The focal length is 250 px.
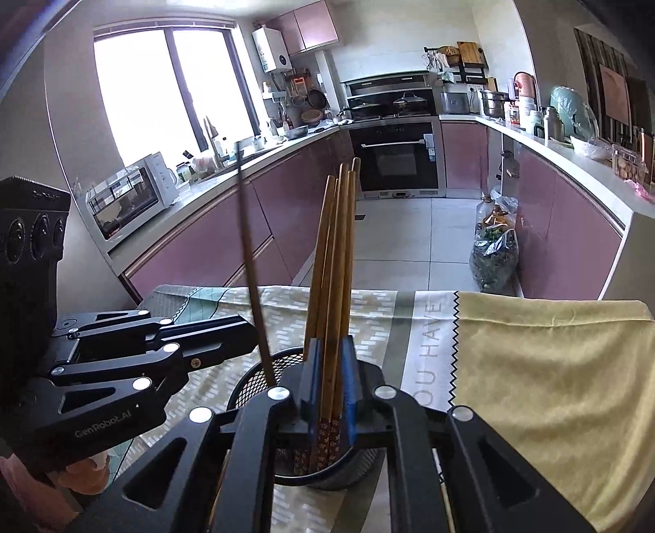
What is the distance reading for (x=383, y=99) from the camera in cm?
189.2

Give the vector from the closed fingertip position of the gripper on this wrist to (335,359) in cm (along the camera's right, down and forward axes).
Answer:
(0.2, 0.1, -0.7)

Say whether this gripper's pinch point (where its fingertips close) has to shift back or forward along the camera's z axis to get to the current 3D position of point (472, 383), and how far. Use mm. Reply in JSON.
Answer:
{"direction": "forward", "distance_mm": 63}

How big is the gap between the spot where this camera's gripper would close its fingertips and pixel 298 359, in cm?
3.9

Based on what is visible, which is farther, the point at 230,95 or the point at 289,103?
the point at 289,103

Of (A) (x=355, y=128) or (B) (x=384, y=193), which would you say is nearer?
(A) (x=355, y=128)

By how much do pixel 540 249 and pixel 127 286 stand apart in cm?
147.4

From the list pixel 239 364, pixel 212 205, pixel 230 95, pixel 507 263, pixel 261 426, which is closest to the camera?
pixel 261 426

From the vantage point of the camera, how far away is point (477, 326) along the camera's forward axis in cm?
23.3

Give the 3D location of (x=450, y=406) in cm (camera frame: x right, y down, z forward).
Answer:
(10.7, 10.8, 18.5)

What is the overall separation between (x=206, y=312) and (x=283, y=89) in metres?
2.546

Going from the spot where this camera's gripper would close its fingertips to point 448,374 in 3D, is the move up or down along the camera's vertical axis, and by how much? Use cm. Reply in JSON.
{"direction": "down", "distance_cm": 4.9}

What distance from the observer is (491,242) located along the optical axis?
104.2 cm

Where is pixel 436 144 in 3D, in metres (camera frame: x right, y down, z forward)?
(0.916, -1.190, 1.777)

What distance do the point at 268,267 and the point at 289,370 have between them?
3.930ft

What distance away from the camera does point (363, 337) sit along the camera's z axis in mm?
272

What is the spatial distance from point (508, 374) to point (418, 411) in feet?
0.621

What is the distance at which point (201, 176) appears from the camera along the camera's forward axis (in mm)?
1317

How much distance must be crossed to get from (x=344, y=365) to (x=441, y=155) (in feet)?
7.518

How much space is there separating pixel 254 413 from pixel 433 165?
235.3 cm

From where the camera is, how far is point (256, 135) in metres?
2.004

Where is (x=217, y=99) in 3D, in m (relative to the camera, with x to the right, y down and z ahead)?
(-0.925, -1.523, 1.509)

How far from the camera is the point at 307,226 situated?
163.1cm

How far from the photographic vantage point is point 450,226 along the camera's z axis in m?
1.713

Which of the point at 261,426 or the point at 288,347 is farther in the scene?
the point at 288,347

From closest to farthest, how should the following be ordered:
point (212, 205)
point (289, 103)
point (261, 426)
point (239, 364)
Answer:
point (261, 426), point (239, 364), point (212, 205), point (289, 103)

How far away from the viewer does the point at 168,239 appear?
2.338ft
